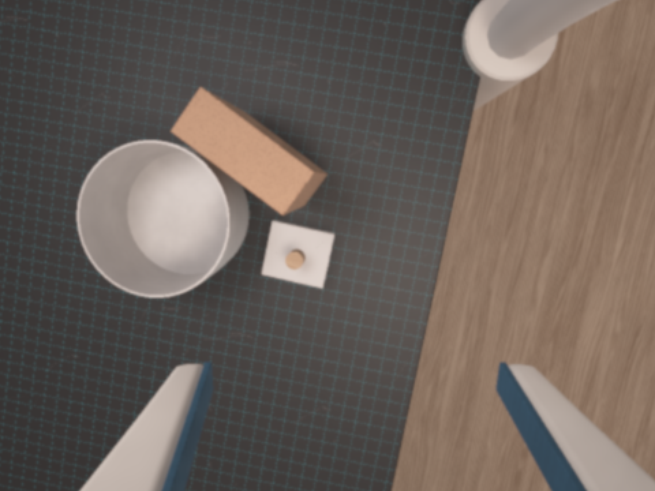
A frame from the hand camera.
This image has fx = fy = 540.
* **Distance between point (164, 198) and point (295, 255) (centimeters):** 16.9
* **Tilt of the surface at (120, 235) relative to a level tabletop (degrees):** 87
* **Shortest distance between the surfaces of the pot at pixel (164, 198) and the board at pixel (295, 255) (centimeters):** 2.7
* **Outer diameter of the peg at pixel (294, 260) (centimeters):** 1.9
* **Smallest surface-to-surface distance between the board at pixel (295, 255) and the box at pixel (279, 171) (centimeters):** 2.2
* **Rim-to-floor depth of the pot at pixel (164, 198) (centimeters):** 10.1
